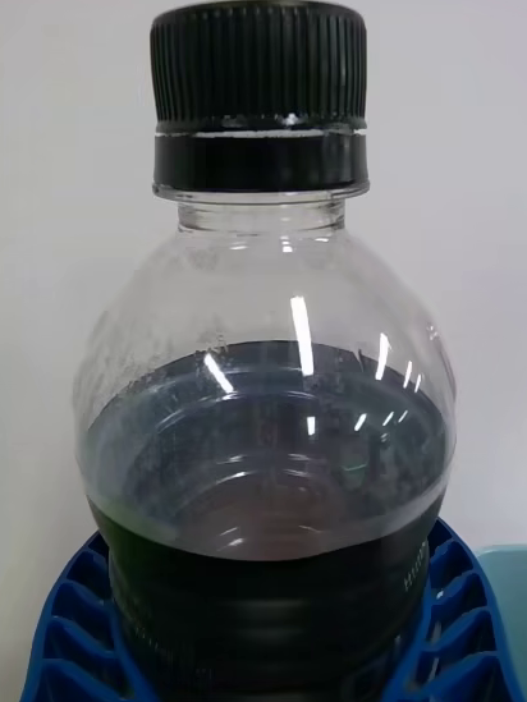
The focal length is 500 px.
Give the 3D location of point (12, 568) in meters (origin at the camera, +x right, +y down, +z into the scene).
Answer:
(-0.122, 0.105, 0.244)

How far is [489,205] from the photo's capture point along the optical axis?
0.273 m

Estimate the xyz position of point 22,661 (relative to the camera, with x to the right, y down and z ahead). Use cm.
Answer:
(-12.7, 16.4, 26.5)

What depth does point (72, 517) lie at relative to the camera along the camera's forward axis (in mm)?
246

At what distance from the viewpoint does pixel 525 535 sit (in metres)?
0.379

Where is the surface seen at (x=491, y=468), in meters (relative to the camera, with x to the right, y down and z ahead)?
(0.163, 0.084, 0.352)

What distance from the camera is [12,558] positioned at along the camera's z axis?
0.242 meters

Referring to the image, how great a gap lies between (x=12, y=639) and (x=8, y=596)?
0.028 metres

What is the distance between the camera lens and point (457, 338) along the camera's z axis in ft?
0.979

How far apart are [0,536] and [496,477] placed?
316 mm

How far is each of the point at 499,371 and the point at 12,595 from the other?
0.306 metres

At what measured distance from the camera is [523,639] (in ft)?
1.023

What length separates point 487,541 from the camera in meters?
0.366

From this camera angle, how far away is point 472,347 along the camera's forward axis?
30.5 centimetres

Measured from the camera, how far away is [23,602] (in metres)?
0.253
